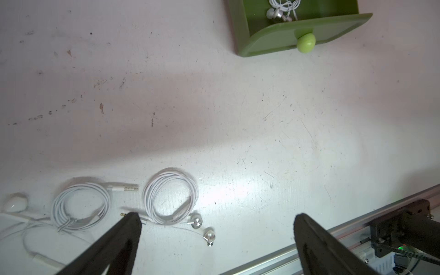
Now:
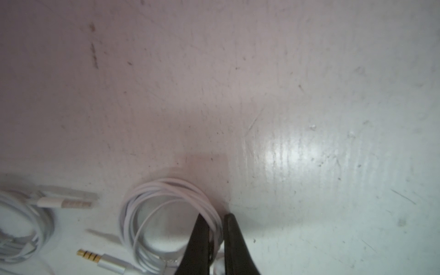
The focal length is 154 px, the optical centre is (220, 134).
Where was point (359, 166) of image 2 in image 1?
[250, 162]
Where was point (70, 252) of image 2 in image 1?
[112, 225]
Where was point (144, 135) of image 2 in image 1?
[167, 153]
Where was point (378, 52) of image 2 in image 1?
[247, 124]
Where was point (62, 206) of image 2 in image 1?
[124, 190]
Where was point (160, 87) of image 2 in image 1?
[176, 134]
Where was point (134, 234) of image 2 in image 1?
[155, 206]
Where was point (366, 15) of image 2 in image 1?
[241, 114]
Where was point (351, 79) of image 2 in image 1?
[241, 132]
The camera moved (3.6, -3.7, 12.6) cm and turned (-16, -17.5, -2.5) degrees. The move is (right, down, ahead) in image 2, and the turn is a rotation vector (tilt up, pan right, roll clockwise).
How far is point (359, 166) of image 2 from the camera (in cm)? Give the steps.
Same point in image 1: (250, 162)
Lens distortion: small
With the camera's turn undone = (250, 162) rotated by (16, 17.5, 2.5) degrees = (303, 122)
Disparity in x = 303 - 359 = -56 px
Pixels from centre = 303 - 220 = 83 px
Depth = (focal length * move right - pixels from centre * move ahead) / disparity = (154 * 3.6 - 83 * 12.6) / (-56) = (554.4 - 1045.8) / (-56) = -491.4 / (-56) = 8.8 cm
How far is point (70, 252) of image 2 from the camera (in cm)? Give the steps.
Same point in image 1: (112, 225)
Lens distortion: small, but non-square pixels can throw off triangulation
Depth ≈ 10.4 cm
